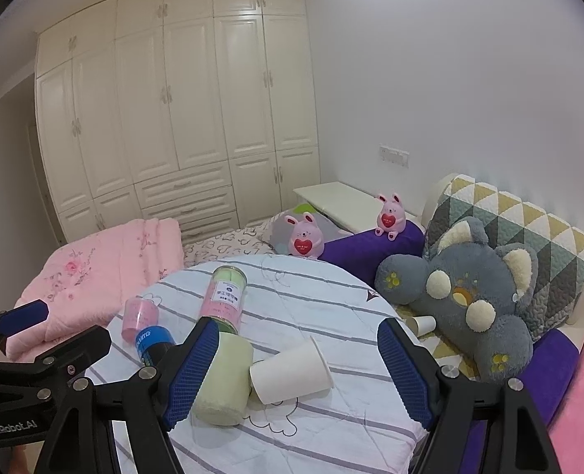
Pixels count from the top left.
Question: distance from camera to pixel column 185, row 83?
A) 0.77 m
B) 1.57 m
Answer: B

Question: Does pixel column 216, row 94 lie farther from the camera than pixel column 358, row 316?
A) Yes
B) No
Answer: A

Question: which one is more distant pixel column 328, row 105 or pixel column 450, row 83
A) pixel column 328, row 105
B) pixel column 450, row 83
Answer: A

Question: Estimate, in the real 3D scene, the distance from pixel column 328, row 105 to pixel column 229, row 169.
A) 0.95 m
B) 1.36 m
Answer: A

